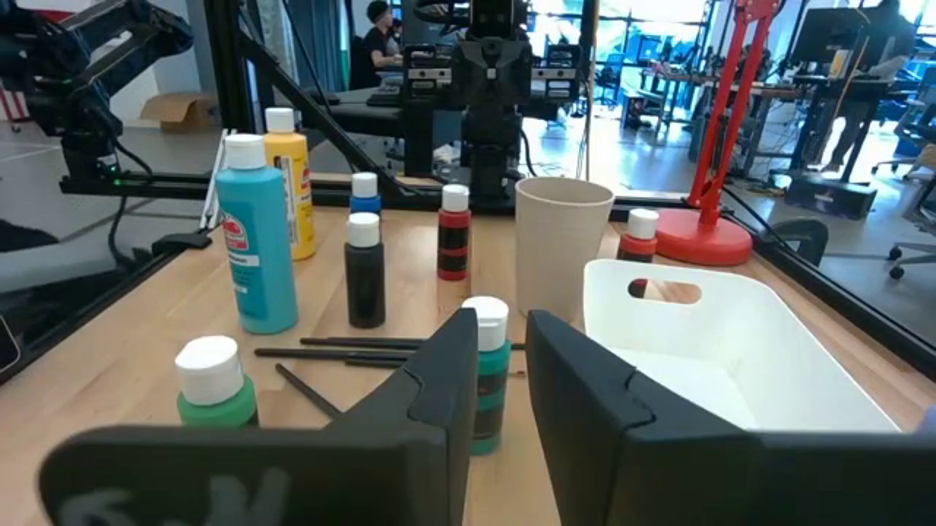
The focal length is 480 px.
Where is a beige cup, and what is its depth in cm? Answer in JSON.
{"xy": [563, 205], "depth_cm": 40.1}
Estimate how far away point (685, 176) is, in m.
4.199
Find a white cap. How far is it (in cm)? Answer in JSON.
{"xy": [209, 371], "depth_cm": 18.9}
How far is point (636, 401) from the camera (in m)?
0.065
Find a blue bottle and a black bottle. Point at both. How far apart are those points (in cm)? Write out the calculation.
Blue bottle: pixel (249, 183), depth: about 34.6 cm
Black bottle: pixel (361, 247), depth: about 39.0 cm
Offset across the image: about 8.6 cm
Depth offset = 39.0 - 34.6 = 4.4 cm
Total distance = sqrt(offset across the image^2 + depth offset^2) = sqrt(8.6^2 + 4.4^2) = 9.7 cm
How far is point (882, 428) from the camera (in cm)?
22.9
